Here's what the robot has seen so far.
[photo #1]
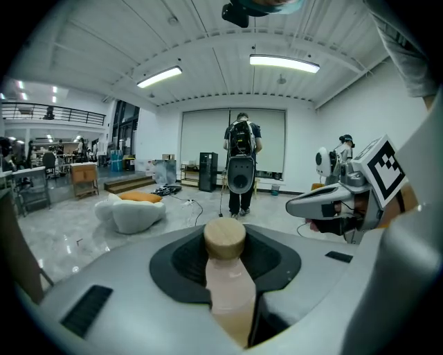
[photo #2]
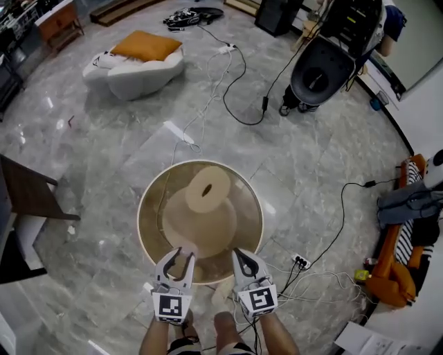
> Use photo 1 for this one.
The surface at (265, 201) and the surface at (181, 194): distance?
6.8 ft
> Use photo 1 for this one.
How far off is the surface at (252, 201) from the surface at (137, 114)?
21.5 ft
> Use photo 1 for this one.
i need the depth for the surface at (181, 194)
8.1 ft
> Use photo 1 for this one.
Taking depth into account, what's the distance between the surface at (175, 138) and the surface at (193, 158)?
3.3 ft
